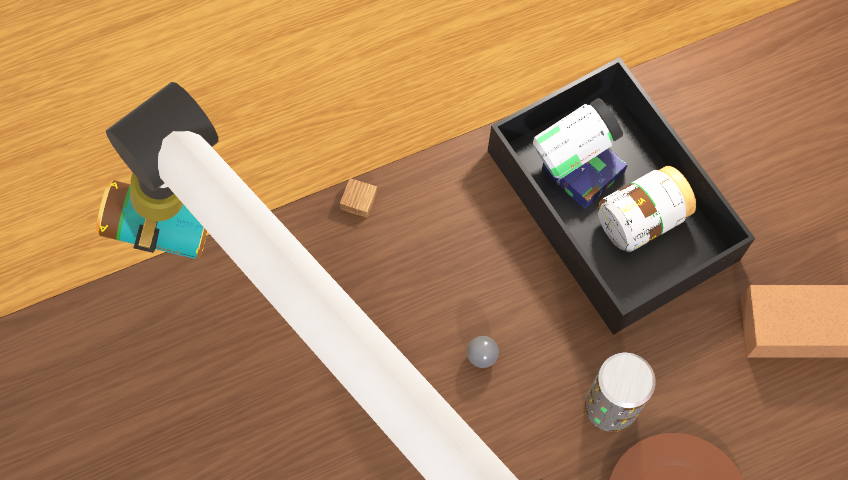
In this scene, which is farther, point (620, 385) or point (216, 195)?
point (620, 385)

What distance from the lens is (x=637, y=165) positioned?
1.723 meters

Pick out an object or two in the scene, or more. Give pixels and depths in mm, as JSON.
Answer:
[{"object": "ball", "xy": [482, 351], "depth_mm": 1582}]

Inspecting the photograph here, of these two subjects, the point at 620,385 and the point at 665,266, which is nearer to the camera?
the point at 620,385

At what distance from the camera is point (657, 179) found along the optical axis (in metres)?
1.635

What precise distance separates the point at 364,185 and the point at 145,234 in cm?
36.6

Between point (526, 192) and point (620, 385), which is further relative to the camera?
point (526, 192)

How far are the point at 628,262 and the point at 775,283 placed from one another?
0.191 meters

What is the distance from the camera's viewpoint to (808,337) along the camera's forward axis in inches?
62.49

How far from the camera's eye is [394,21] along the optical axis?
261.6cm

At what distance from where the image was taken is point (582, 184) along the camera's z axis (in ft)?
5.515

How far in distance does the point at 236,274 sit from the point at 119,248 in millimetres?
830

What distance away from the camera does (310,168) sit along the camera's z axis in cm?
248.7

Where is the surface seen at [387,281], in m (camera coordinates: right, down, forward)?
(-0.047, 0.053, 1.655)

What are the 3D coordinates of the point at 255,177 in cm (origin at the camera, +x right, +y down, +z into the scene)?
(-32.3, -12.0, 247.7)

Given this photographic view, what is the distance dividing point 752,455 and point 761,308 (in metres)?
0.181

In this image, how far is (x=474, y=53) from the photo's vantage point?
102.05 inches

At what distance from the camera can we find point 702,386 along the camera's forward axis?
1.612 meters
